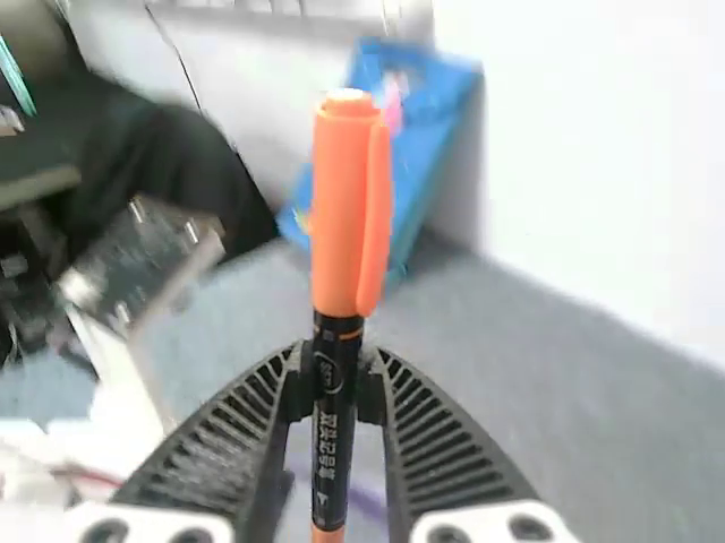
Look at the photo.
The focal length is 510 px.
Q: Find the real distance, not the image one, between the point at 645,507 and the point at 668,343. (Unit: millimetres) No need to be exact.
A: Approximately 185 mm.
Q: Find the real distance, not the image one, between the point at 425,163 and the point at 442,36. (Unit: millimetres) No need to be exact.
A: Approximately 132 mm.
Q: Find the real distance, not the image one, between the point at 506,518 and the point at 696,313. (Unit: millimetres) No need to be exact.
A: Approximately 468 mm.
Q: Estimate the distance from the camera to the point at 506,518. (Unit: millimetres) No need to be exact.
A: The camera is 75 mm from the point at 506,518.
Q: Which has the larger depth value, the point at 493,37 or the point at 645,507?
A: The point at 493,37, by depth.
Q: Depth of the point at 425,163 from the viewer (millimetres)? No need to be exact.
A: Close to 563 mm.
